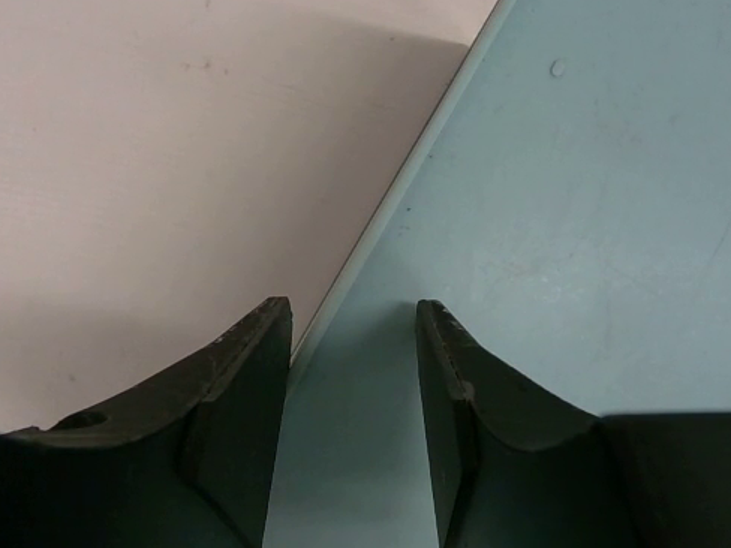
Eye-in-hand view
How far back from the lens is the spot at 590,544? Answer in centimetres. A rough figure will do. 4 cm
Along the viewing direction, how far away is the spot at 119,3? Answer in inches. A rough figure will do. 12 in
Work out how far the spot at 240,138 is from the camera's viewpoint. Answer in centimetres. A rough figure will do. 31 cm
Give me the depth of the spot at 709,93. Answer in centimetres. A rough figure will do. 16 cm
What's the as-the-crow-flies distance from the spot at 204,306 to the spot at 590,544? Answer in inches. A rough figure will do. 11 in
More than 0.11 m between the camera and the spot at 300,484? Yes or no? Yes
